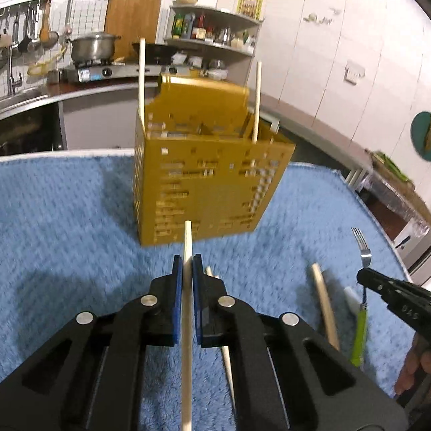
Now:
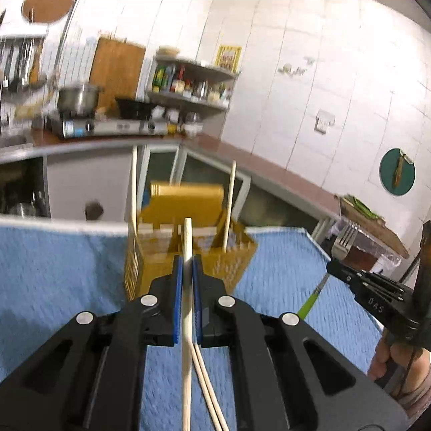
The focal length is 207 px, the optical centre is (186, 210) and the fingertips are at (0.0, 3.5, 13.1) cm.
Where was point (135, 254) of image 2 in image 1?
[140, 145]
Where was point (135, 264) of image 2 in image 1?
[141, 156]
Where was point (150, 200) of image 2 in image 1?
[161, 89]
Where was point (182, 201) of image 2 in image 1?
[201, 94]
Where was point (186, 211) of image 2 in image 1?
[206, 110]
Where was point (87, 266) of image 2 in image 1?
[93, 187]
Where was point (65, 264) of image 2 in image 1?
[69, 186]
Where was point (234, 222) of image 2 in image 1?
[263, 126]
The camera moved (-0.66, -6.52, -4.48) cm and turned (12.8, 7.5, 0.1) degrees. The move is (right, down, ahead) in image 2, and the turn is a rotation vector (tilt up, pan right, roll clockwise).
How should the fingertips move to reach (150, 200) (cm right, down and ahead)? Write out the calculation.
Match in image 1: (161, 89)
Lens distortion: too large to triangulate
Depth by eye ≈ 23.9 cm
Right of the camera = (x - centre x) · depth / focal length = (150 - 186) · 23.9 / 207 = -4.2 cm
Down from the camera = (y - centre y) · depth / focal length = (200 - 210) · 23.9 / 207 = -1.2 cm
Offset = (right, down, depth) - fingertips = (-4.2, -1.2, 23.9) - (0.0, 3.5, 13.1) = (-4.2, -4.7, 10.8) cm
Would closing now pinch that exact spot? no
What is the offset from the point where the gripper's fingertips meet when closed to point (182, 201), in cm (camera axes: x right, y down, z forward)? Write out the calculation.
Match in image 1: (201, 94)
Lens distortion: too large to triangulate
Depth by eye ≈ 25.9 cm
Right of the camera = (x - centre x) · depth / focal length = (182 - 186) · 25.9 / 207 = -0.5 cm
Down from the camera = (y - centre y) · depth / focal length = (201 - 210) · 25.9 / 207 = -1.1 cm
Offset = (right, down, depth) - fingertips = (-0.5, -1.1, 25.9) - (0.0, 3.5, 13.1) = (-0.5, -4.6, 12.8) cm
Would closing now pinch that exact spot? no
